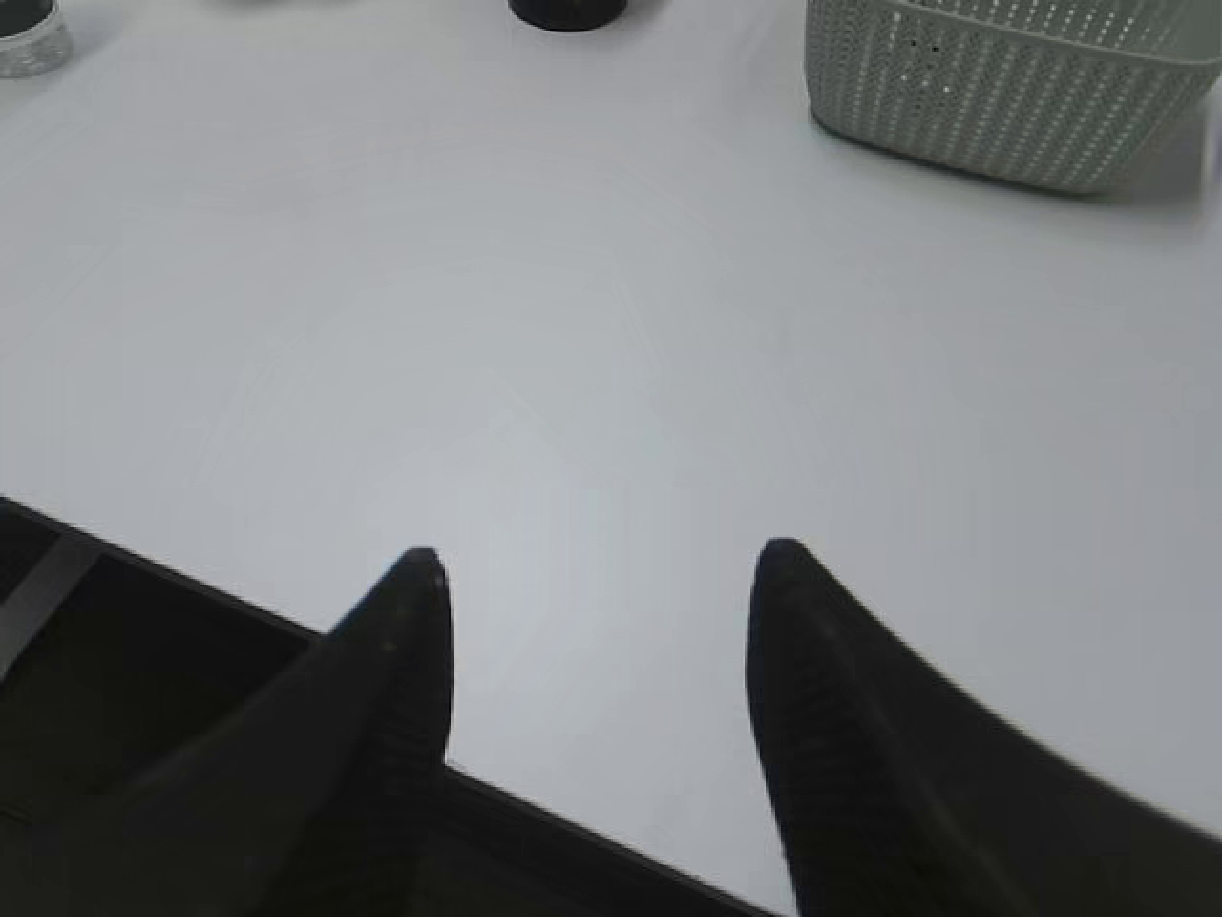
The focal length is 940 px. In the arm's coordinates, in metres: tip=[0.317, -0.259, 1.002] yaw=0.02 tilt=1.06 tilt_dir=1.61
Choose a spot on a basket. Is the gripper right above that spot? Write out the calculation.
Basket: at (1012, 86)
Spot straight below the gripper: (624, 908)
Gap right in the image ~ 0.188 m
Gap up in the image ~ 0.324 m
Image right, in the arm's axes = (cos(yaw), sin(yaw)) = (cos(0.02), sin(0.02)) = (1.000, 0.020)
Image up, in the arm's axes = (-sin(yaw), cos(yaw)) = (-0.020, 1.000)
Move = gap right * image right + gap up * image up = 0.188 * (1.000, 0.020) + 0.324 * (-0.020, 1.000) = (0.182, 0.328) m
Goal = tip + move = (0.317, -0.259) + (0.182, 0.328) = (0.499, 0.069) m
Distance to move = sqrt(0.182**2 + 0.328**2) = 0.375 m
Lined up (within 0.02 m)? 0.375 >= 0.02, so no
